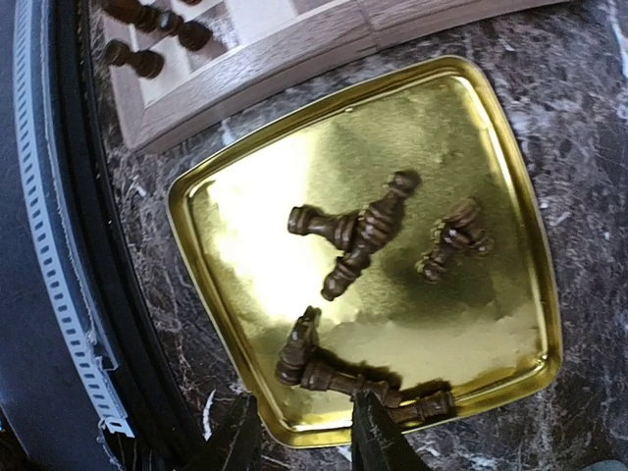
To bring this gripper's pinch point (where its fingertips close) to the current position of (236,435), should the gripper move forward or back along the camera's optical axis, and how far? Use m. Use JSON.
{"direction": "back", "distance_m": 0.025}

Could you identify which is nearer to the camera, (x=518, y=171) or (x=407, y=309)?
(x=518, y=171)

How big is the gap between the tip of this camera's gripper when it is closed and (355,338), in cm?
8.1

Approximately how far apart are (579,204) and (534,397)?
0.367 feet

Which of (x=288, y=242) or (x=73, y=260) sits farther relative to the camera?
(x=73, y=260)

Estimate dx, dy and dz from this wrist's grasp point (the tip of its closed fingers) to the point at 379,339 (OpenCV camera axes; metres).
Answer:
(0.038, 0.002, 0.074)

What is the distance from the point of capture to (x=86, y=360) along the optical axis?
0.240m

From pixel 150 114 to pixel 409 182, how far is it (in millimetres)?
136

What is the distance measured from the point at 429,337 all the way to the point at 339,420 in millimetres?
76

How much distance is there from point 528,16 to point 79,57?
12.23 inches

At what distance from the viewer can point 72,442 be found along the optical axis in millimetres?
287

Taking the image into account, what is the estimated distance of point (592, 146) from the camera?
0.405 feet

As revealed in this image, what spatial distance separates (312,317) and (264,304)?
27 mm

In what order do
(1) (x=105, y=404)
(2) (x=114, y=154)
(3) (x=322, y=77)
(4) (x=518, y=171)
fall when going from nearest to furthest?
(4) (x=518, y=171) < (3) (x=322, y=77) < (2) (x=114, y=154) < (1) (x=105, y=404)

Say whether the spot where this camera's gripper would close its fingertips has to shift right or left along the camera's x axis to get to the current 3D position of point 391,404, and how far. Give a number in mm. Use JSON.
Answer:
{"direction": "right", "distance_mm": 46}

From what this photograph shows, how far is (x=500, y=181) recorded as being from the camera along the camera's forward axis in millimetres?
140

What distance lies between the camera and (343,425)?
18.1 centimetres

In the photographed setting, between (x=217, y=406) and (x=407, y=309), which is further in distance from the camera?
(x=217, y=406)

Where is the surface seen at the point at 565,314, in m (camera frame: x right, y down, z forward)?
(0.139, 0.042, 0.139)

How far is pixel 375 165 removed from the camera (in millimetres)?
155

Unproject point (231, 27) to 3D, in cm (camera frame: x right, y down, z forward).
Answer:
(-3.6, -10.0, 13.8)

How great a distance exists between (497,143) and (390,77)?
5.9 centimetres

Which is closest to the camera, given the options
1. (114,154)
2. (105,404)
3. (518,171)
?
(518,171)

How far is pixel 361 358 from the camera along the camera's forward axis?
172 mm

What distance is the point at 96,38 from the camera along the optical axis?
0.633 feet

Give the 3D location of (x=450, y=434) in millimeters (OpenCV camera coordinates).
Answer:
(88, 119, 166)

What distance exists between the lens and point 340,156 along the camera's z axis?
6.22 inches
